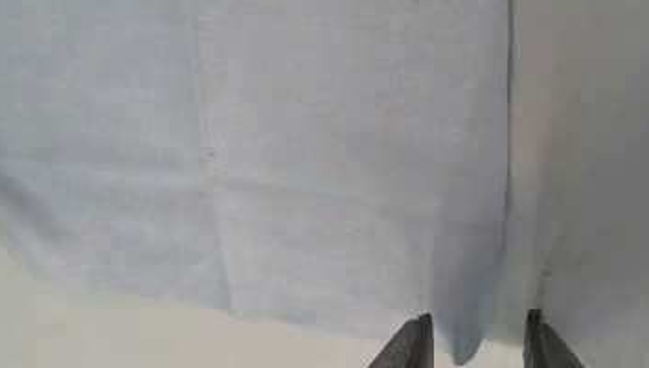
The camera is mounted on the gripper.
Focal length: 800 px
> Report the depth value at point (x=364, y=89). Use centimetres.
14.6 centimetres
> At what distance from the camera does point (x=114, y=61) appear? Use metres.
0.173 metres
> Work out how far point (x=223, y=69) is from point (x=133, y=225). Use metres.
0.048 metres
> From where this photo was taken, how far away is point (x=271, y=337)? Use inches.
7.1 inches
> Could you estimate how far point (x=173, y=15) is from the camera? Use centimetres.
16.1 centimetres
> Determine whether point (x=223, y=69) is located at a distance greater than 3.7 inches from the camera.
Yep
